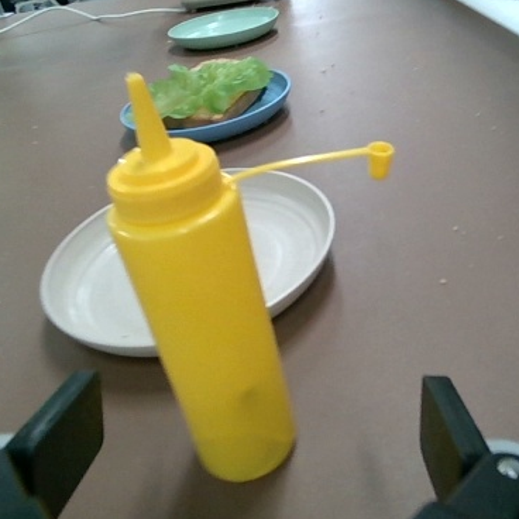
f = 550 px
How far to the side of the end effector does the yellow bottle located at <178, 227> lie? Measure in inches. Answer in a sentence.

The side offset from the fingertips to the yellow bottle located at <178, 227> works out to 1.1 inches left.

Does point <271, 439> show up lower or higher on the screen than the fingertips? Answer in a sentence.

In the picture, point <271, 439> appears lower than the fingertips.

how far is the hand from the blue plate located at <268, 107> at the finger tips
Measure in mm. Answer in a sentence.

The blue plate located at <268, 107> sits 436 millimetres from the gripper's fingertips.

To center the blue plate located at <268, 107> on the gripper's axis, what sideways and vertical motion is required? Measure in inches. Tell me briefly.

Move the gripper 0.8 inches left and 3.8 inches up.

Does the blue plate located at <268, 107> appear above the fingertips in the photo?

Yes.

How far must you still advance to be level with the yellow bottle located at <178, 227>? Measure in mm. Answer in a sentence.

In the pointing direction, the distance still to close between the jaws and the yellow bottle located at <178, 227> is 18 millimetres.

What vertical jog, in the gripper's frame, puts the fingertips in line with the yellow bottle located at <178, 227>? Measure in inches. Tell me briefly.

Shift 1.8 inches up.

